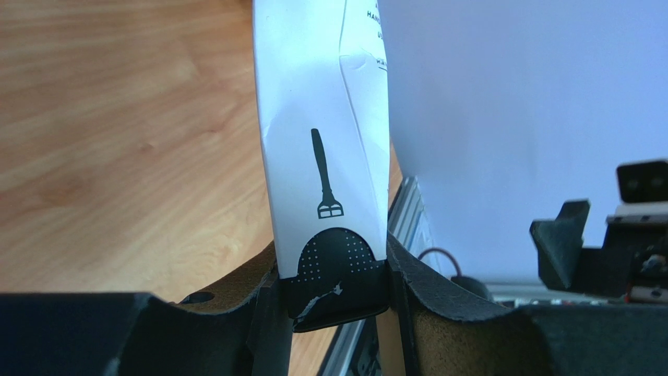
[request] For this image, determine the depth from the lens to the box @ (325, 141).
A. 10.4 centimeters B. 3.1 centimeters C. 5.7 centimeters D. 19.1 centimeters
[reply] A
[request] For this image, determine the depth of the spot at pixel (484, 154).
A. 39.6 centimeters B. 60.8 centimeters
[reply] B
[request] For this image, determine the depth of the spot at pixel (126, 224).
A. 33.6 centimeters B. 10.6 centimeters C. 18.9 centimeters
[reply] C
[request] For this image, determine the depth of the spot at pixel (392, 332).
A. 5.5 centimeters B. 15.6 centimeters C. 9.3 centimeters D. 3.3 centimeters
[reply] C
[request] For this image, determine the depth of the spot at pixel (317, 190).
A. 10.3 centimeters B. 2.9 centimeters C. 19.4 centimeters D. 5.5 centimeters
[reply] A
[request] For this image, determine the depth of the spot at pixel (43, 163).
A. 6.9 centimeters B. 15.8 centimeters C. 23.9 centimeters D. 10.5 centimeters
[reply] B
